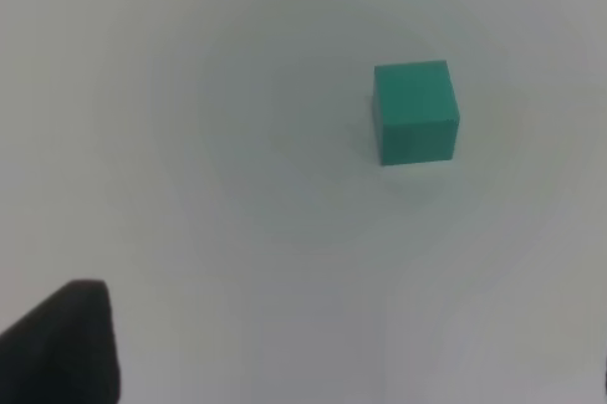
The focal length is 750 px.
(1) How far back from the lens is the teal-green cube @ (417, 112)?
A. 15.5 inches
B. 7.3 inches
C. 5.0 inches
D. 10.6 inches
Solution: A.
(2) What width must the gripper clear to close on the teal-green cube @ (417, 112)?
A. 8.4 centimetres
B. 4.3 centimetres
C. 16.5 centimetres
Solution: B.
